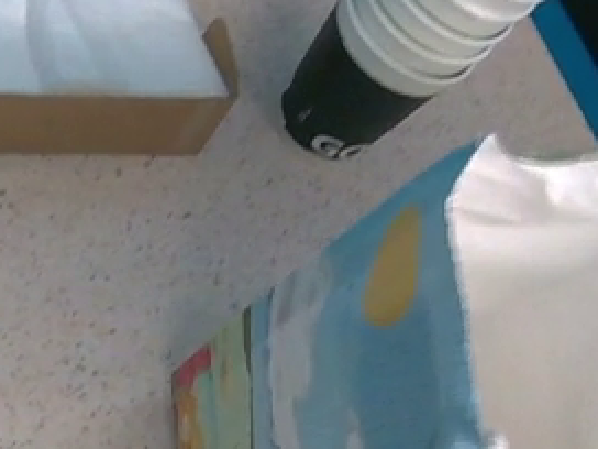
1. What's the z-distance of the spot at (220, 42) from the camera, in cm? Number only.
51.4
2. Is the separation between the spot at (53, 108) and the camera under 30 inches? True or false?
true
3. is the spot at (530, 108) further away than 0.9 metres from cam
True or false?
false
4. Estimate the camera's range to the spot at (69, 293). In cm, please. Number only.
44.2
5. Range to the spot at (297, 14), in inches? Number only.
25.2
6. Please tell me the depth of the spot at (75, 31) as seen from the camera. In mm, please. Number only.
463
